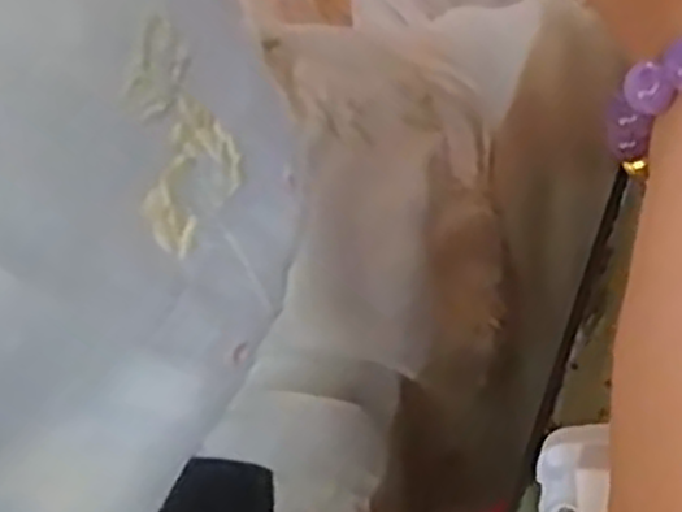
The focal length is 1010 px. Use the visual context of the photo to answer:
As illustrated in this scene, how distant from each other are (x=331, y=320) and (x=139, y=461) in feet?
0.288

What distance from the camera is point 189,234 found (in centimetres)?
27.3

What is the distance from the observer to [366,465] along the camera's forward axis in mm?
329

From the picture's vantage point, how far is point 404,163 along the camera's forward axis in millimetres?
406

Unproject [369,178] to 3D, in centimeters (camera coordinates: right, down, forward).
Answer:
(1.3, -2.9, 39.6)

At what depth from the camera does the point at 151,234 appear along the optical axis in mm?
263

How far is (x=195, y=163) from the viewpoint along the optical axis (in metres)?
0.280

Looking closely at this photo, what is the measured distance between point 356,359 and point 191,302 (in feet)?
0.278

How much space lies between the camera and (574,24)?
0.480m

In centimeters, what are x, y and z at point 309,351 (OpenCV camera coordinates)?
(-0.8, 3.0, 33.0)

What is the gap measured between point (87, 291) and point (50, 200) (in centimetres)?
2.2

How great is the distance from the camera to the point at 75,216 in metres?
0.242

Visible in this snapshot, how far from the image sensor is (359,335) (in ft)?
1.122

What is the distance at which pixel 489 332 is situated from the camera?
40.3cm

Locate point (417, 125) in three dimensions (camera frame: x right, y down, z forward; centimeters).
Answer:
(3.2, -5.2, 41.8)
